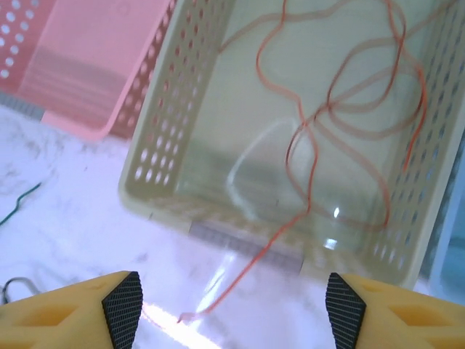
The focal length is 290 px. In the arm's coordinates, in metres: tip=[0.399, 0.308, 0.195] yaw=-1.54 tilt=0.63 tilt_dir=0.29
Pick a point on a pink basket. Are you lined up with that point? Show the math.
Pink basket: at (78, 58)
Spot straight below the gripper: (262, 252)
Gap right in the picture ≈ -0.219 m
Gap up in the picture ≈ 0.208 m
Picture right, in the arm's axes = (cos(yaw), sin(yaw)) = (cos(-1.54), sin(-1.54)) = (0.031, -1.000)
Picture up, in the arm's axes = (-sin(yaw), cos(yaw)) = (1.000, 0.031)
Move = gap right × picture right + gap up × picture up = -0.219 × (0.031, -1.000) + 0.208 × (1.000, 0.031) = (0.201, 0.225) m
Goal = tip + move = (0.399, 0.308) + (0.201, 0.225) = (0.600, 0.533) m
Length of the move = √(0.201² + 0.225²) = 0.302 m
Lined up (within 0.02 m)? 0.302 ≥ 0.02, so no
